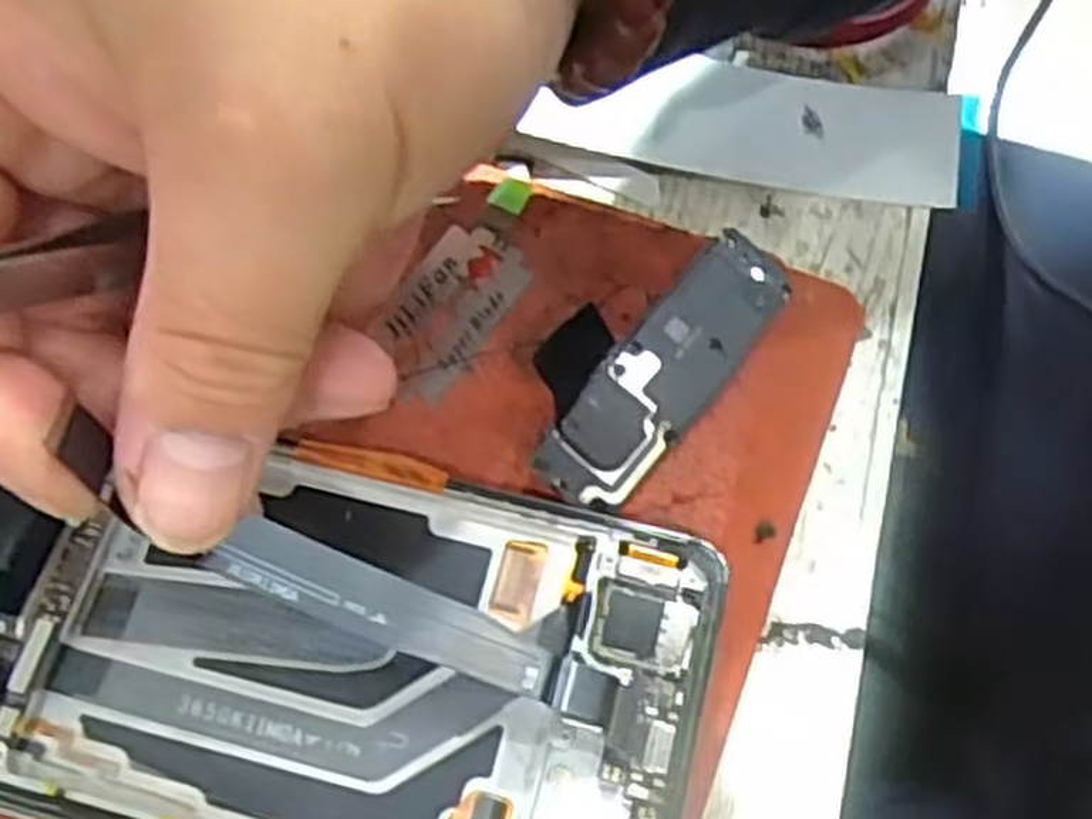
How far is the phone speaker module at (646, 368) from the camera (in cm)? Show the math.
Edges: (770, 255), (558, 492)
Physical span: about 6.3 cm
Apparent span = sqrt((770 - 558)^2 + (492 - 255)^2) = 318 px
Focal length: about 1100 px
Distance from the camera = focal length * physical span / apparent span = 1100 * 6.3 / 318 = 21.8 cm
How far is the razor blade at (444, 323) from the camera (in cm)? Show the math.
Edges: (514, 245), (401, 397)
Physical span: about 3.9 cm
Apparent span = sqrt((514 - 401)^2 + (397 - 245)^2) = 189 px
Distance from the camera = focal length * physical span / apparent span = 1100 * 3.9 / 189 = 22.7 cm
